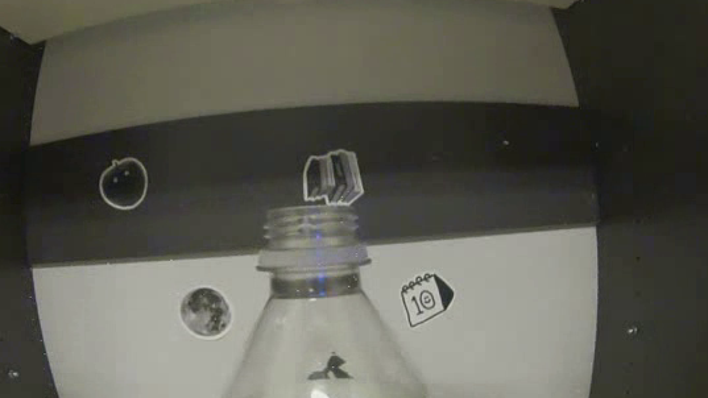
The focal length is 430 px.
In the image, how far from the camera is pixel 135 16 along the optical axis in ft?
0.969

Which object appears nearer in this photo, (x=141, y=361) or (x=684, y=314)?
(x=684, y=314)

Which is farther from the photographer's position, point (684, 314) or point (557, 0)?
point (557, 0)

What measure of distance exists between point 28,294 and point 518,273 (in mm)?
402

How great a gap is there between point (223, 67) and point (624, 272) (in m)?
0.361

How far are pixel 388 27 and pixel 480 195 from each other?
0.170 metres

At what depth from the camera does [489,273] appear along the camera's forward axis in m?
0.311

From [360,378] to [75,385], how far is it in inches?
12.46

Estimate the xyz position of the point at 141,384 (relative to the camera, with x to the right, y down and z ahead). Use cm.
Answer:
(-17.0, 16.1, 27.7)

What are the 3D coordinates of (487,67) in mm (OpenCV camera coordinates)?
(109, -126, 328)

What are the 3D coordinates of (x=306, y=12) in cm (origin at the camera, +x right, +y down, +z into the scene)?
(-3.7, -17.4, 31.6)

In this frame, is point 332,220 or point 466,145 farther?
point 466,145

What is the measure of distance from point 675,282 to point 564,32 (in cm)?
26.6

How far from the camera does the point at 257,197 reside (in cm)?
29.8

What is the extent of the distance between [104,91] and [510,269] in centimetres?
36.2

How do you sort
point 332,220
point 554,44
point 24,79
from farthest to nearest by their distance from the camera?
point 554,44 → point 24,79 → point 332,220

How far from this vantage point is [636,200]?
27.1cm

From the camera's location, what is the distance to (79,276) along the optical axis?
0.279m

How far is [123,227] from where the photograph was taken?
0.938 ft

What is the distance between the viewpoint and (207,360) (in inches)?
11.21

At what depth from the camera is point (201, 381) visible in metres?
0.283

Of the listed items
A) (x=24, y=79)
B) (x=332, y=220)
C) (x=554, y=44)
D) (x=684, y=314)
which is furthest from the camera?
(x=554, y=44)

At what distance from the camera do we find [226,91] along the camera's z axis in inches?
11.99
